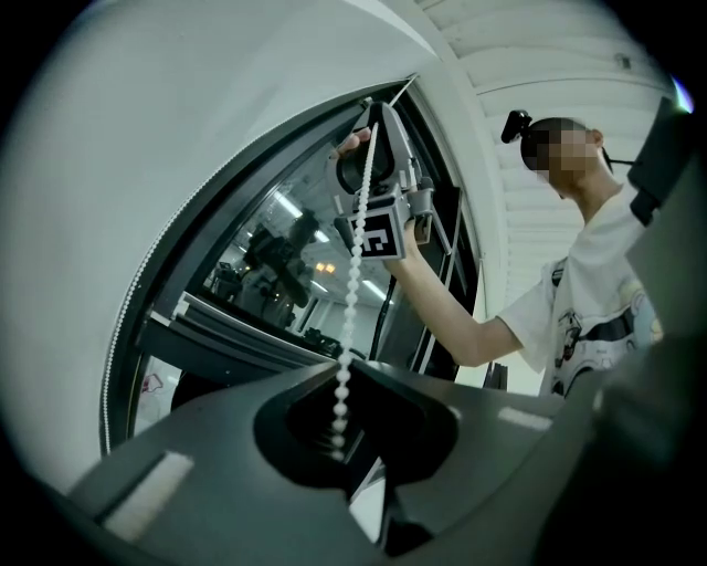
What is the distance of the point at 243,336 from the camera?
236 mm

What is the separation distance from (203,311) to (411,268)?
30.5cm

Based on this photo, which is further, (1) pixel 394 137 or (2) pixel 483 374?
(2) pixel 483 374

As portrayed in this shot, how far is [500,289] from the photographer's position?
1866mm

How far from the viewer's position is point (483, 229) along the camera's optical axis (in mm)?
1207

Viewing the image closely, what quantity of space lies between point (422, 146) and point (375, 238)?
1147 mm

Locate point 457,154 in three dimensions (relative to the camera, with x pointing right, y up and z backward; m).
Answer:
(0.696, 0.832, -0.806)

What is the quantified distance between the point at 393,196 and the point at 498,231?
1780 millimetres

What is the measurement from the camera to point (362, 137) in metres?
0.145

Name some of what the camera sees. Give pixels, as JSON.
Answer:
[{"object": "chain", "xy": [351, 297]}]

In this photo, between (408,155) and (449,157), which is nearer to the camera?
(408,155)

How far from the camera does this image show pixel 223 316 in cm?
21.8

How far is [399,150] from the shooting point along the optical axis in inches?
6.08

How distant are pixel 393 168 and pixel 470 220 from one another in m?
1.365

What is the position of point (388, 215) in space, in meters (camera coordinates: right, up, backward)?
(0.035, 0.063, -0.146)

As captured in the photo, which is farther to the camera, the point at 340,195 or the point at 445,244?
the point at 445,244

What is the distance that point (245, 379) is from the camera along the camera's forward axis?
23.0cm

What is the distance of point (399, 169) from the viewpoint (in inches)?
6.56
